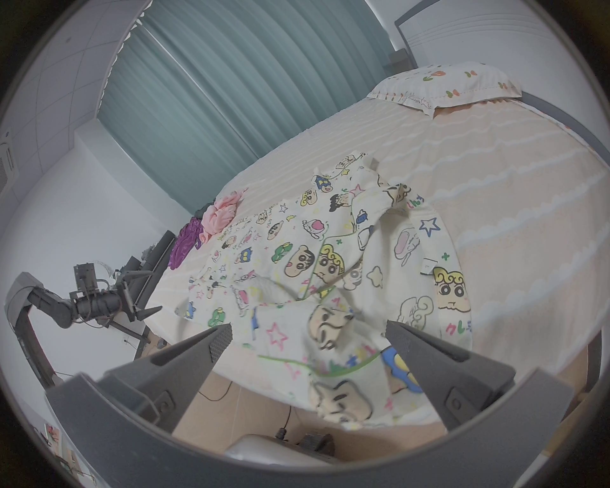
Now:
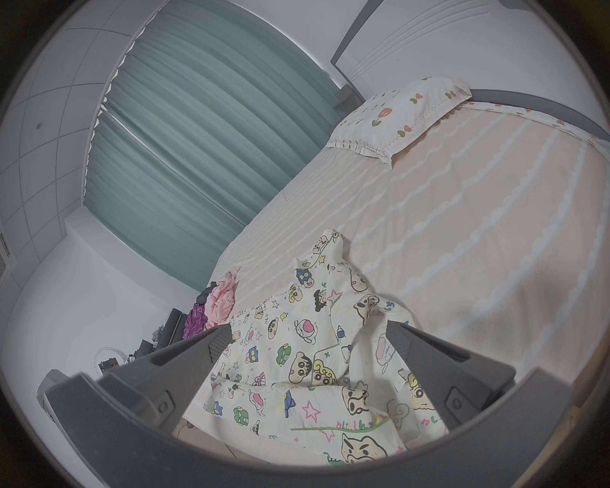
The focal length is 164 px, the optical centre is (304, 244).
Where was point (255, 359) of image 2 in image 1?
[247, 260]
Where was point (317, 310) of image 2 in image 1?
[332, 210]
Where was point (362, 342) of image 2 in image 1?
[383, 233]
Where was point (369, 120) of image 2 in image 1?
[421, 77]
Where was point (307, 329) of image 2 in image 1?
[316, 227]
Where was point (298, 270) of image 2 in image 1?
[318, 176]
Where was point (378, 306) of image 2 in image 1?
[407, 198]
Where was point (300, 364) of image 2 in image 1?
[301, 257]
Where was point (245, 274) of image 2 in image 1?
[252, 192]
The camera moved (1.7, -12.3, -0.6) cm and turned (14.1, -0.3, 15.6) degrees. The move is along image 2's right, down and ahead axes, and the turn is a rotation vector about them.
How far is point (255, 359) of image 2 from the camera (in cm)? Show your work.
Match in image 1: (247, 260)
Lens distortion: too large to triangulate
Depth ≈ 32.6 cm
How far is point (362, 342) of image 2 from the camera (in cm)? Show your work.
Match in image 1: (383, 233)
Lens distortion: too large to triangulate
Depth ≈ 19.1 cm
